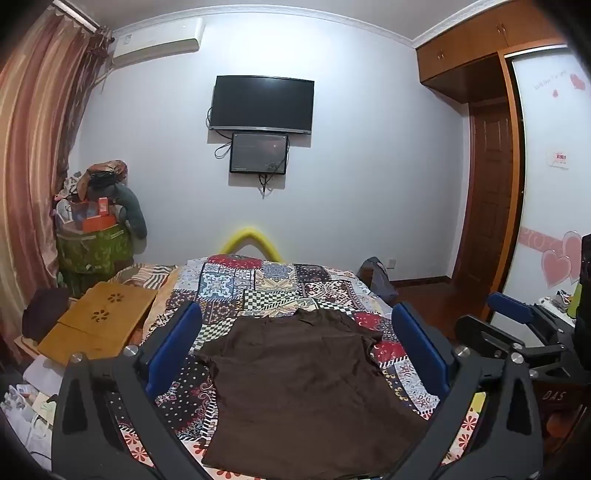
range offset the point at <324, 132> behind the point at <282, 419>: 1.3 metres
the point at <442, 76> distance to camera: 1.3 metres
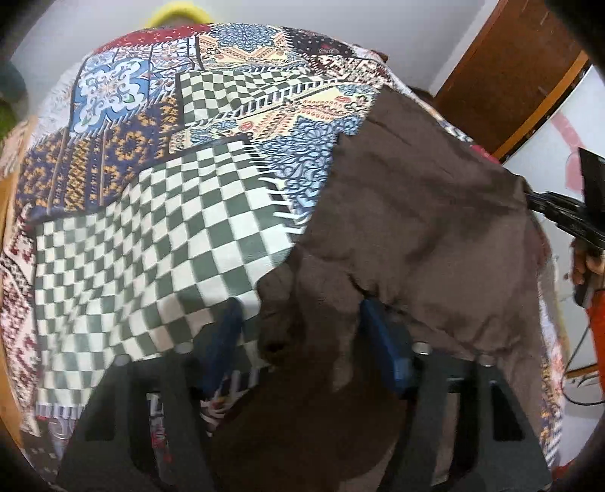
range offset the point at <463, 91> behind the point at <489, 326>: 1.2 metres
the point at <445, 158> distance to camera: 0.2 metres
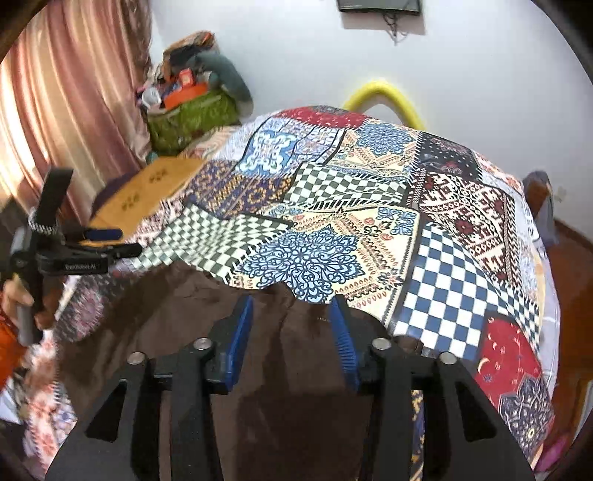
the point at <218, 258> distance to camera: 0.3 metres
